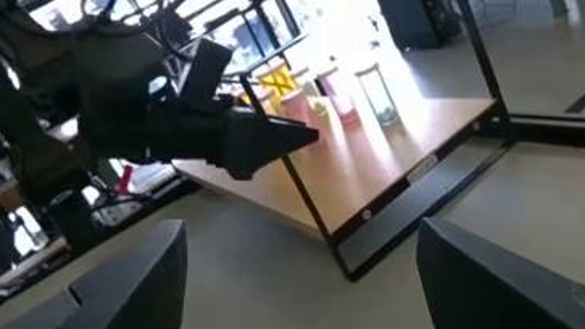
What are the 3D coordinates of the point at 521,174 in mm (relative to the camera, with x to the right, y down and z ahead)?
(185, 8, 434)

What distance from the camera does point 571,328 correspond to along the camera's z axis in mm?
66

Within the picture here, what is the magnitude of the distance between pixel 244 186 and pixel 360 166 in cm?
14.9

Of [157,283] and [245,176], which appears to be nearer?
[157,283]

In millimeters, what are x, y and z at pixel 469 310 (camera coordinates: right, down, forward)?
(29, 24, 89)

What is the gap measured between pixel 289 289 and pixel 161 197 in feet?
1.269

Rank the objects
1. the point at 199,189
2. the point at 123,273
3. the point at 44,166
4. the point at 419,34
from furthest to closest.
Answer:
the point at 419,34, the point at 199,189, the point at 44,166, the point at 123,273

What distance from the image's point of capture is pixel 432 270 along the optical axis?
0.103 metres

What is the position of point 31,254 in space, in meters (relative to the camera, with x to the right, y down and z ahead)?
(-0.358, 0.122, 0.697)

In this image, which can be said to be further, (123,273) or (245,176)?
(245,176)

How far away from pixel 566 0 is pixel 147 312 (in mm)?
3532

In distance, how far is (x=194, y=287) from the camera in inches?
20.43

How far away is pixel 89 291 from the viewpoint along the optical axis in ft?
0.235

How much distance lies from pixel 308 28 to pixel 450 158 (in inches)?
126.16

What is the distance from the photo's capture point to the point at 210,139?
44.9cm

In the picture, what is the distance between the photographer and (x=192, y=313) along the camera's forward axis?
47.8 cm

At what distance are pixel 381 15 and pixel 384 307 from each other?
10.817 ft

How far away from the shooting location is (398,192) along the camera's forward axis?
42.0 cm

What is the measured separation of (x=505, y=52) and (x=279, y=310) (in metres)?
2.779

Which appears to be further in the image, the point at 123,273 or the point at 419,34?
the point at 419,34

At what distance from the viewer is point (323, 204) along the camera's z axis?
44.4cm

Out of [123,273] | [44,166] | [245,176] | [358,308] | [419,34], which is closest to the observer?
[123,273]

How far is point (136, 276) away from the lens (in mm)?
77
